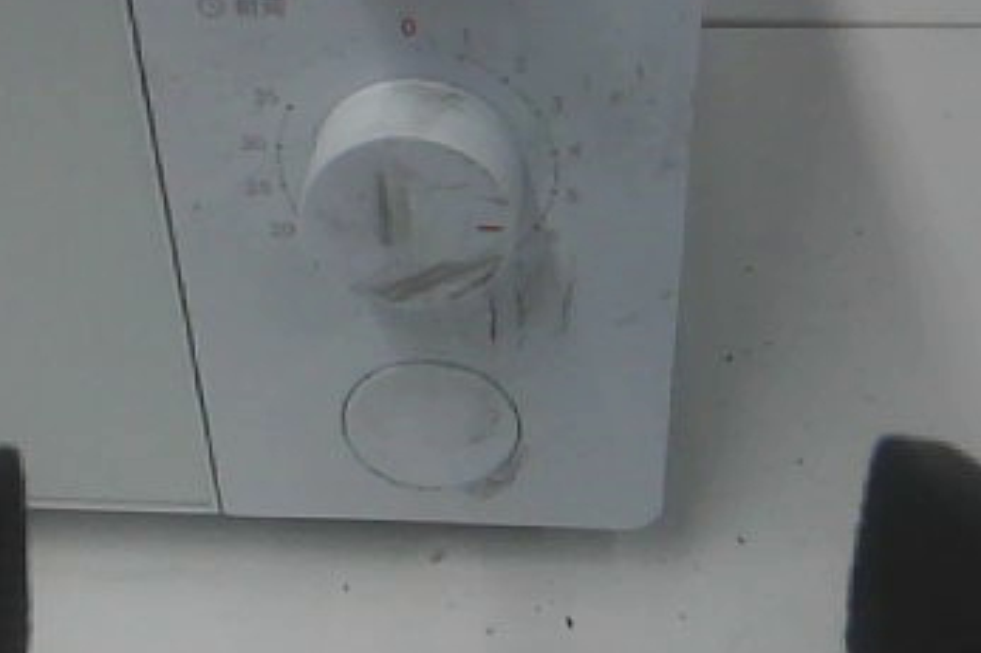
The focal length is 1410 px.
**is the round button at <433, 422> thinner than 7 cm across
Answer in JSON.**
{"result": true}

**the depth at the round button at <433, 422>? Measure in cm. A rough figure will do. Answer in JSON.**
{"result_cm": 28}

